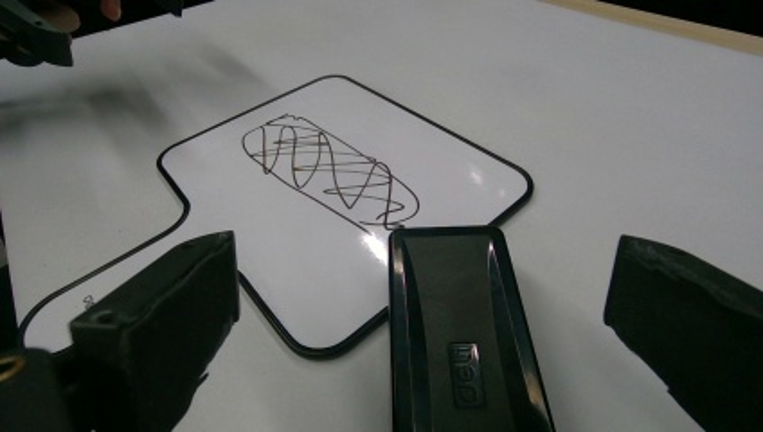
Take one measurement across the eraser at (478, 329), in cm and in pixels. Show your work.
Real size ≈ 4.8 cm
Endpoints: (392, 331), (528, 328)
Apparent size = √((528 − 392)² + (331 − 328)²) = 136 px
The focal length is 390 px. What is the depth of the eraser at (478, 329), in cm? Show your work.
Distance from the camera = focal length × real size / apparent size = 390 × 4.8 / 136 = 13.8 cm
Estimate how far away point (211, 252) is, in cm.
7.7
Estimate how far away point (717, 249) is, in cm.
18.7
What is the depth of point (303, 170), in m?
0.248
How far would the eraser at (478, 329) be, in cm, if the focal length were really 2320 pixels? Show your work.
Distance from the camera = focal length × real size / apparent size = 2320 × 4.8 / 136 = 81.9 cm
